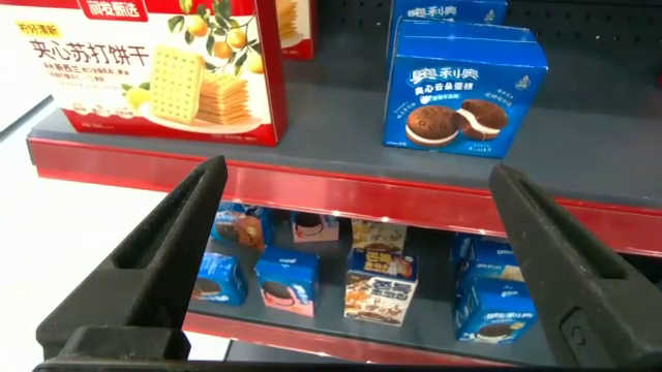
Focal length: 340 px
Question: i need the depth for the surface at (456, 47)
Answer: 26.6 cm.

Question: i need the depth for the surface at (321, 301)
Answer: 63.9 cm.

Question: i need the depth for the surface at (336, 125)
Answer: 34.5 cm.

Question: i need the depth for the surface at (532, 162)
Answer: 30.9 cm.

